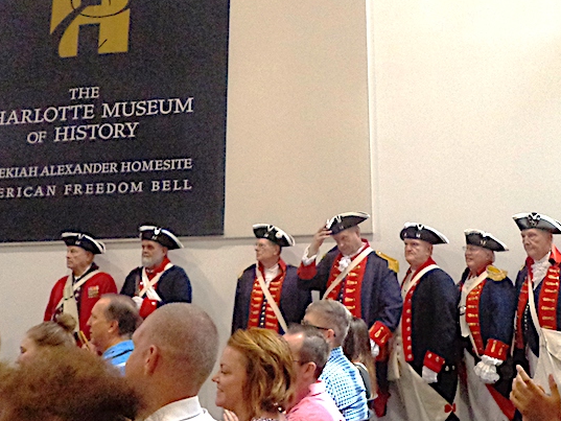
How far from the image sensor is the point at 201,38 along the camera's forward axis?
6544mm

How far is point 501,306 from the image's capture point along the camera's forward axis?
15.4ft

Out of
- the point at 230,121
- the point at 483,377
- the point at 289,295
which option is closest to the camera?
the point at 483,377

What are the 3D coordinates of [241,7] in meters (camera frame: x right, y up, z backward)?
(-0.37, 1.94, -6.57)

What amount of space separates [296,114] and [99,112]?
1.93m

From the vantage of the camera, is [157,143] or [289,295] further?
[157,143]

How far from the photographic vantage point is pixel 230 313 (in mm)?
5946

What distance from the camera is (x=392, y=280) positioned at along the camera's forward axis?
5.03m

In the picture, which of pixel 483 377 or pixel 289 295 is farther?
pixel 289 295

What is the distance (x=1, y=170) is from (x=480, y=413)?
4891 mm

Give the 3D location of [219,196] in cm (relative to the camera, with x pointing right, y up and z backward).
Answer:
(-54, 12, -617)

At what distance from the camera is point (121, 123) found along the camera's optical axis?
6588mm

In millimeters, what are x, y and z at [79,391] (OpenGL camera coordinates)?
(-315, -285, -1116)

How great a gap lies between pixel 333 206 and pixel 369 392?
99.4 inches

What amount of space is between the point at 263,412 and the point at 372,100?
4308mm

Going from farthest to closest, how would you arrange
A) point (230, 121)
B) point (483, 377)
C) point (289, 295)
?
point (230, 121), point (289, 295), point (483, 377)

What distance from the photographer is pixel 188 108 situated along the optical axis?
644cm

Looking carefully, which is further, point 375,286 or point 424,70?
point 424,70

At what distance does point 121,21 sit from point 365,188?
2.97 meters

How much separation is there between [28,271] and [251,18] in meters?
3.13

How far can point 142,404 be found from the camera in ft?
3.95

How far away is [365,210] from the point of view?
5808 millimetres

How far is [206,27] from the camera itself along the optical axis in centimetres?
656
